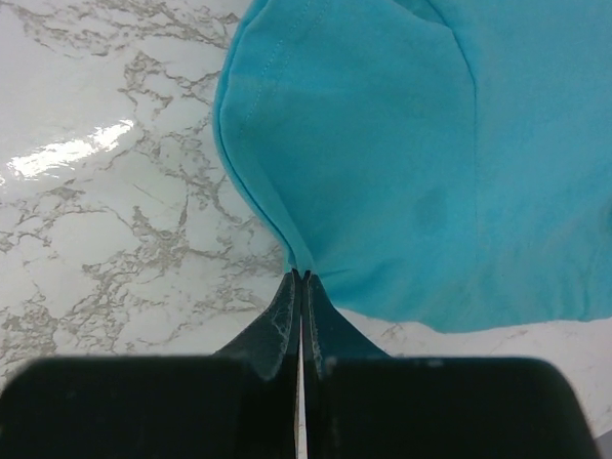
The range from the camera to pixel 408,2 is 16.0 centimeters.
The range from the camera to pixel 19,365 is 18.2 centimeters.
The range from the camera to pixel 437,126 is 18.7 centimeters.
